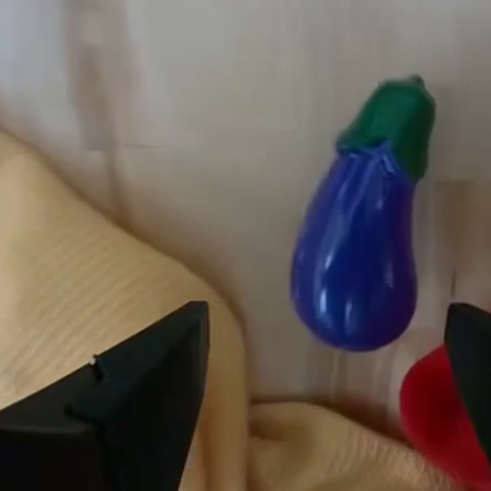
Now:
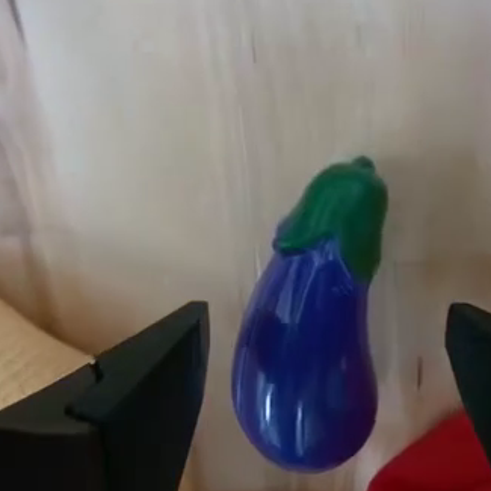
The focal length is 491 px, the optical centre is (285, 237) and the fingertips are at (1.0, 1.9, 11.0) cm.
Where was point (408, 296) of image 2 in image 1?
[449, 213]
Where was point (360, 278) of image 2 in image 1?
[408, 177]
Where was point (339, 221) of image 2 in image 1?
[392, 127]
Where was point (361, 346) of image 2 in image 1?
[405, 240]
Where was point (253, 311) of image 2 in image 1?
[315, 205]
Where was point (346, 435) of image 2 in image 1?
[388, 323]
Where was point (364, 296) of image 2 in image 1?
[411, 193]
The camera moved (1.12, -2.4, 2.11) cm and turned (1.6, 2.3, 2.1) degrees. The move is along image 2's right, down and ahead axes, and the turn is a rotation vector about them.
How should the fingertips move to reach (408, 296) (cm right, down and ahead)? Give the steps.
Match in image 1: (449, 213)
Lens distortion: small
Without the rotation = (449, 213) rotated by (-1.6, -2.3, -2.1) degrees = (426, 221)
Shift in y = 221 − 296 = -75 px
Pixels from centre = 221 − 237 = -16 px
Depth = (focal length × move down − pixels from centre × move ahead) ÷ shift = (491 × (-2.4) − (-16) × 2.11) ÷ (-75) = (-1178.4 − (-33.76)) ÷ (-75) = -1144.64 ÷ (-75) = 15.3 cm
Right of the camera = (x − centre x) × depth ÷ focal length = (408 − 285) × 15.3 ÷ 491 = 3.8 cm
Down from the camera = (y − centre y) × depth ÷ focal length = (296 − 237) × 15.3 ÷ 491 = 1.8 cm
From the fingertips = (right, down, depth) − fingertips = (3.8, 1.8, 15.3) − (1.0, 1.9, 11.0) = (2.8, -0.1, 4.3) cm
Would the fingertips close on that exact spot? no
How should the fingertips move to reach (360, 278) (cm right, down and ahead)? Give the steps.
Match in image 1: (408, 177)
Lens distortion: small
Without the rotation = (408, 177) rotated by (-1.6, -2.3, -2.1) degrees = (385, 187)
Shift in y = 187 − 278 = -91 px
Pixels from centre = 187 − 237 = -50 px
Depth = (focal length × move down − pixels from centre × move ahead) ÷ shift = (491 × (-2.4) − (-50) × 2.11) ÷ (-91) = (-1178.4 − (-105.5)) ÷ (-91) = -1072.9 ÷ (-91) = 11.8 cm
Right of the camera = (x − centre x) × depth ÷ focal length = (360 − 285) × 11.8 ÷ 491 = 1.8 cm
Down from the camera = (y − centre y) × depth ÷ focal length = (278 − 237) × 11.8 ÷ 491 = 1.0 cm
From the fingertips = (right, down, depth) − fingertips = (1.8, 1.0, 11.8) − (1.0, 1.9, 11.0) = (0.8, -0.9, 0.8) cm
Would the fingertips close on that exact spot? maybe
